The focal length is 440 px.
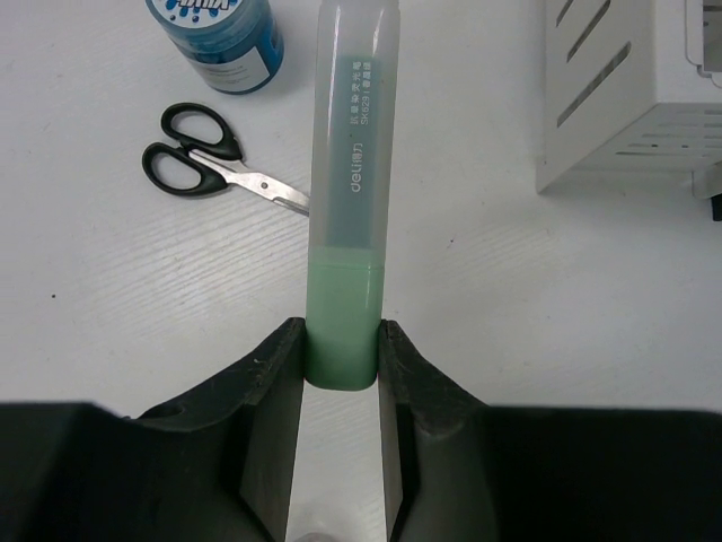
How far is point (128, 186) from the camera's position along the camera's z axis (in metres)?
0.309

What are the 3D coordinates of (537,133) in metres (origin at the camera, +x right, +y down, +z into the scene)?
(0.120, -0.096, 0.291)

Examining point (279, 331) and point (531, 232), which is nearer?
point (279, 331)

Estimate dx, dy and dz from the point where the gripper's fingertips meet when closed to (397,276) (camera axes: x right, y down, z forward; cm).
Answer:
(3.2, -1.8, 14.1)

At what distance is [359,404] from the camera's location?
0.937 ft

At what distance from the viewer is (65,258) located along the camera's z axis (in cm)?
30.8

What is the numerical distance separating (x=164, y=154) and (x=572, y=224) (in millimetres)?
281

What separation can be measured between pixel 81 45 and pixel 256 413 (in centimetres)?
36.4

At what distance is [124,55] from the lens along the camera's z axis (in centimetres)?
31.7

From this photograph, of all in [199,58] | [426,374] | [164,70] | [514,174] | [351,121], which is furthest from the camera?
[164,70]

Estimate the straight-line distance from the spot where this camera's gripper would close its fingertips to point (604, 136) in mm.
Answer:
150

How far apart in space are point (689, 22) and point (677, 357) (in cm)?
20.0

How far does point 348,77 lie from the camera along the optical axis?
120 millimetres

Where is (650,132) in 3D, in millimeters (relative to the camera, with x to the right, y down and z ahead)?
(127, -63, 188)

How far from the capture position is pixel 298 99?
0.305 meters

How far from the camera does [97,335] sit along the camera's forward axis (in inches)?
11.88

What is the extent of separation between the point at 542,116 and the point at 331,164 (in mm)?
225

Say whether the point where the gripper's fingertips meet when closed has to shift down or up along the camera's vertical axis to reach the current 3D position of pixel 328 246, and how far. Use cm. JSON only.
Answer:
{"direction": "up", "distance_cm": 2.6}

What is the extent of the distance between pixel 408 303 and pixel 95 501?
259 mm

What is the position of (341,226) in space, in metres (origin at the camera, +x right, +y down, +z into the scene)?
(-0.004, -0.015, 0.127)

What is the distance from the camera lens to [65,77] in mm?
319

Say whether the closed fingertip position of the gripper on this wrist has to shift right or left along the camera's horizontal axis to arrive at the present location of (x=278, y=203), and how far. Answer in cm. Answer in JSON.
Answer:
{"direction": "left", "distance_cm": 4.8}

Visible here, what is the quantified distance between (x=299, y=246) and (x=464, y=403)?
0.753ft

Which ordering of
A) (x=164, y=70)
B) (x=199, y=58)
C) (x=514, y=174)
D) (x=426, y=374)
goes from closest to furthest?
(x=426, y=374) < (x=199, y=58) < (x=514, y=174) < (x=164, y=70)

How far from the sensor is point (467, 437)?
0.129 ft

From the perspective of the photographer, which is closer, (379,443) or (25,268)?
(379,443)

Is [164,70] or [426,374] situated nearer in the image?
[426,374]
